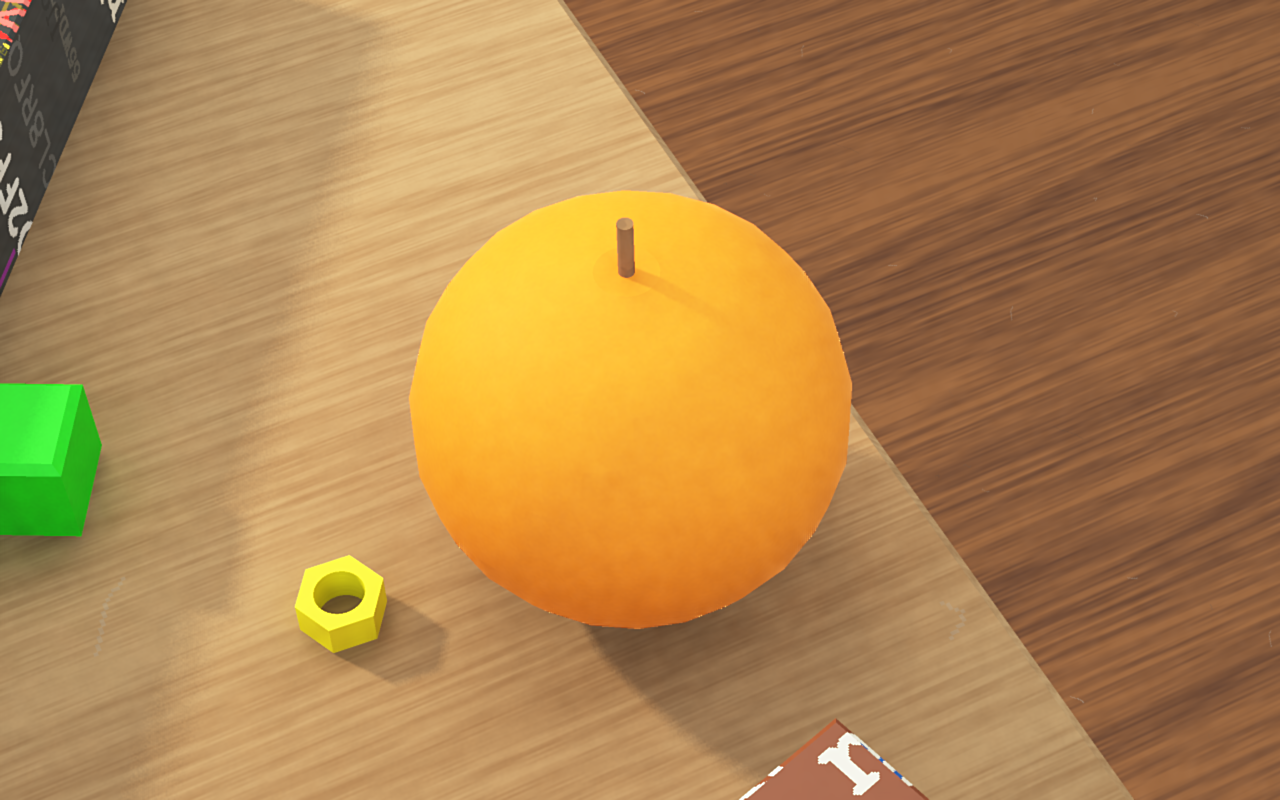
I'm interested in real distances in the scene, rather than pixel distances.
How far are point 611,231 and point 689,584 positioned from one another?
0.176 ft

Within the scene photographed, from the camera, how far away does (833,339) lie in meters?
0.36

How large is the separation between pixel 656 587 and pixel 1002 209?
1.05 metres

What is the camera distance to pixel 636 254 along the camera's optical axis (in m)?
0.34

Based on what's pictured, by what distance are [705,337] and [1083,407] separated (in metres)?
0.96

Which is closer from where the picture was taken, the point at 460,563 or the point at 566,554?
the point at 566,554

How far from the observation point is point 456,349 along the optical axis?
1.141 feet

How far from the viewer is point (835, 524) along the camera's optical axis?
1.287 feet

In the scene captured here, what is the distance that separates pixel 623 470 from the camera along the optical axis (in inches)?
13.18

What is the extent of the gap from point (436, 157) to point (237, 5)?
0.06 meters

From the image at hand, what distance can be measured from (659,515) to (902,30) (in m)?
1.17

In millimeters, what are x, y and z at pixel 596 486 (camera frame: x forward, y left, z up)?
(336, 6, -12)

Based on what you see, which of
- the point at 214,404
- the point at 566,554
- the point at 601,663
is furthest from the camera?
the point at 214,404

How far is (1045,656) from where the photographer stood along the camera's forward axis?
1.18 m

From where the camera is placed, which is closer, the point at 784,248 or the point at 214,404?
the point at 214,404

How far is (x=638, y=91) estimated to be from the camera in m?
1.44

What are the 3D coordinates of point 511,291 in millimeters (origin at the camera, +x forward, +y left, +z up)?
(346, 19, 16)

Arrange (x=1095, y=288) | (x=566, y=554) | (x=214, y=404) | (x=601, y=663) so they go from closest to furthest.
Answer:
(x=566, y=554) < (x=601, y=663) < (x=214, y=404) < (x=1095, y=288)

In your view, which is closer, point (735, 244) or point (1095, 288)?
point (735, 244)

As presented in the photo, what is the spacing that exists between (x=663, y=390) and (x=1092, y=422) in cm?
96.4

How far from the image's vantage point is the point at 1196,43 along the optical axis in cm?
145.6

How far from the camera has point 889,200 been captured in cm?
137.6

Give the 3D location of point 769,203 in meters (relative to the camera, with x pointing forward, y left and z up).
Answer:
(1.376, -0.076, 0.115)
